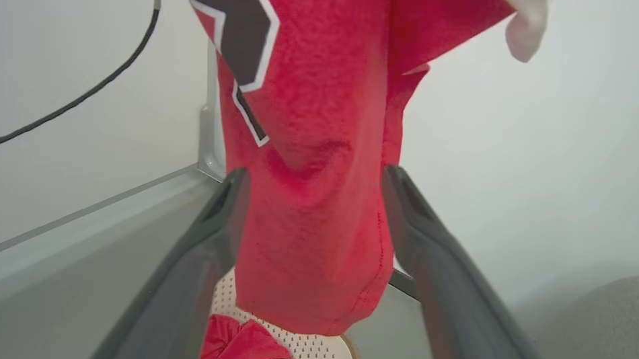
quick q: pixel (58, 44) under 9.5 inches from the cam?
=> nope
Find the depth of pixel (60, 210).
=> 24.5 inches
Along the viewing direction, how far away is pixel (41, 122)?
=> 21.0 inches
